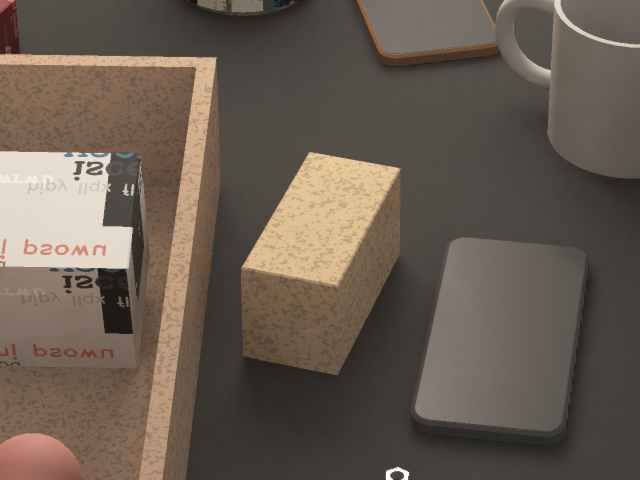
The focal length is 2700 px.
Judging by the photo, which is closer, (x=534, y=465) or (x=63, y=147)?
(x=534, y=465)

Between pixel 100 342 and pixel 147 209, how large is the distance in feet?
0.435

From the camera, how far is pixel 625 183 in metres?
1.373

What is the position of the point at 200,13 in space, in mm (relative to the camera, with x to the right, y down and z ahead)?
(-67, -127, 1511)

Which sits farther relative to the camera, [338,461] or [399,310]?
[399,310]

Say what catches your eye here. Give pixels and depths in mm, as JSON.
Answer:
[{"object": "box", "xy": [321, 263], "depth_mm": 1231}, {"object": "phone", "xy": [502, 342], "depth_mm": 1254}]

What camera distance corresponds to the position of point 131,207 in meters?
1.220

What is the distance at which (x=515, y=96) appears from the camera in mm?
1440

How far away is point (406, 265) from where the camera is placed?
131.7cm

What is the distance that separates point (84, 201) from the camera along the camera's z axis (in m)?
1.223

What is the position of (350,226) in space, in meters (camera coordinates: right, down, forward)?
(0.014, -0.006, 1.254)

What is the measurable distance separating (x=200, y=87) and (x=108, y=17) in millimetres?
213

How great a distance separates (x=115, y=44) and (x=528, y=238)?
28.3 centimetres

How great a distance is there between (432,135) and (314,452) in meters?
0.262

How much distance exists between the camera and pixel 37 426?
1.215m

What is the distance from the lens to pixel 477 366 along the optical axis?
4.068 ft

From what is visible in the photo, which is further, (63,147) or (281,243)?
(63,147)

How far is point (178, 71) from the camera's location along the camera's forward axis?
1.327 meters
